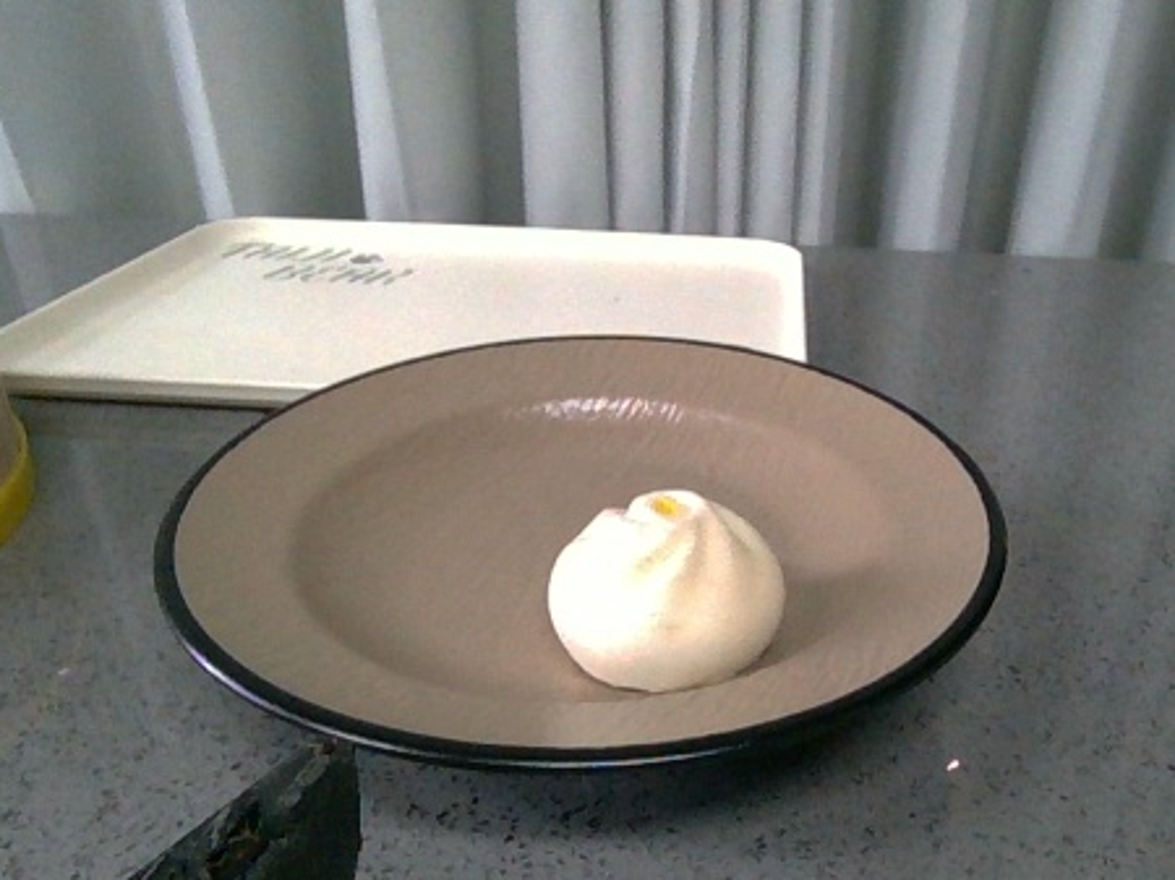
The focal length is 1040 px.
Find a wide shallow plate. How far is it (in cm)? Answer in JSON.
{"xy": [353, 562], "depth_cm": 30.1}
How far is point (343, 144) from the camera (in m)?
0.726
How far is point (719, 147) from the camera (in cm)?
68.7
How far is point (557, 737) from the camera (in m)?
0.206
